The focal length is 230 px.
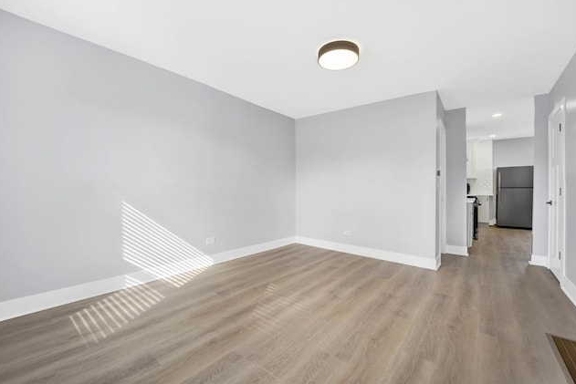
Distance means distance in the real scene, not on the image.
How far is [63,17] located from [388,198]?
4.36 metres

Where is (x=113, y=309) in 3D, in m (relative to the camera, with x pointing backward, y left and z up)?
(-2.23, 1.66, -1.12)

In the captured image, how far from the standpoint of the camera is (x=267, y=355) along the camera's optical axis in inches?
64.6

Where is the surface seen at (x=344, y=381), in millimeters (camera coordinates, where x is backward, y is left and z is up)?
(-1402, -339, -1135)

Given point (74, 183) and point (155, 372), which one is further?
point (74, 183)

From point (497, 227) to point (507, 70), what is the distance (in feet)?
19.6

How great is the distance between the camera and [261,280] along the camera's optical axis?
9.73 feet

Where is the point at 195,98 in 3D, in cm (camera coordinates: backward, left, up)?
(-331, 130, 132)

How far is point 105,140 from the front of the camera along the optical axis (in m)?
2.53

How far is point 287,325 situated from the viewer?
2000 millimetres

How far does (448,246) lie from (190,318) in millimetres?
4375

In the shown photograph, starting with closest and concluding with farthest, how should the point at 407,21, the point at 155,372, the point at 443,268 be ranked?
the point at 155,372
the point at 407,21
the point at 443,268

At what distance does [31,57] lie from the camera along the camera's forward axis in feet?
7.00

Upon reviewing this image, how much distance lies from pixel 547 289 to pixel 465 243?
4.58 feet

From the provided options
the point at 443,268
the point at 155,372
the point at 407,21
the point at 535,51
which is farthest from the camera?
the point at 443,268

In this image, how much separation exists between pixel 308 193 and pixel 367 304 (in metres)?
2.74

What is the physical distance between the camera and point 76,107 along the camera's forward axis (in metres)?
2.35

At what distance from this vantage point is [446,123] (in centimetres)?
433

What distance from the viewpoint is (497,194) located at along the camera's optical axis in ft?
23.2

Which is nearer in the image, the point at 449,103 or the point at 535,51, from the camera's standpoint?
the point at 535,51

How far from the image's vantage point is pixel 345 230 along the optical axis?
4.30 m

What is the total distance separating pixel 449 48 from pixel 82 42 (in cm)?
374

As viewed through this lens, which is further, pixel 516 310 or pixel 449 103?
pixel 449 103
